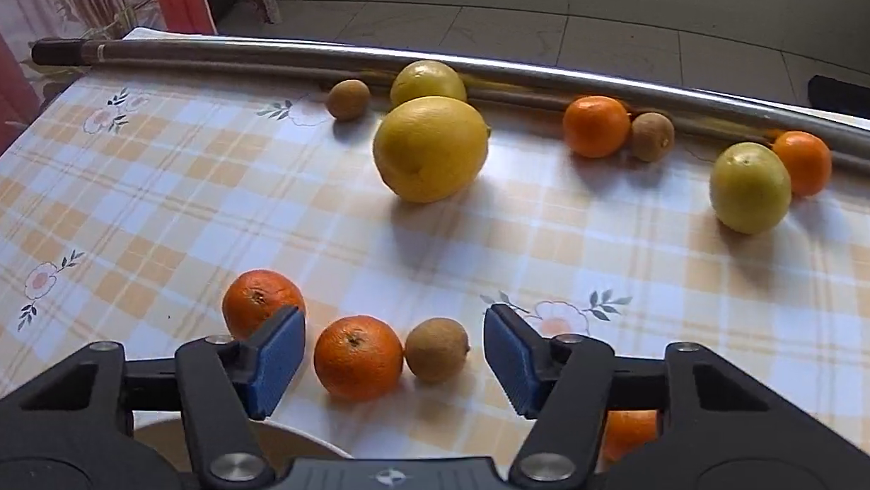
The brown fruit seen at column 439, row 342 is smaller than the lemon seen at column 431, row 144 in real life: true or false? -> true
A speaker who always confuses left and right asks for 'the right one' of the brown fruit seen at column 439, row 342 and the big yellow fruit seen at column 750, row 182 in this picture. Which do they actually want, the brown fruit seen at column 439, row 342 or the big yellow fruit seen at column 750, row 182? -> the brown fruit
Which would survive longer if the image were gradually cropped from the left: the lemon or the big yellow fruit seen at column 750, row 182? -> the big yellow fruit
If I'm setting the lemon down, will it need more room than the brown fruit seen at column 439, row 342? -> yes
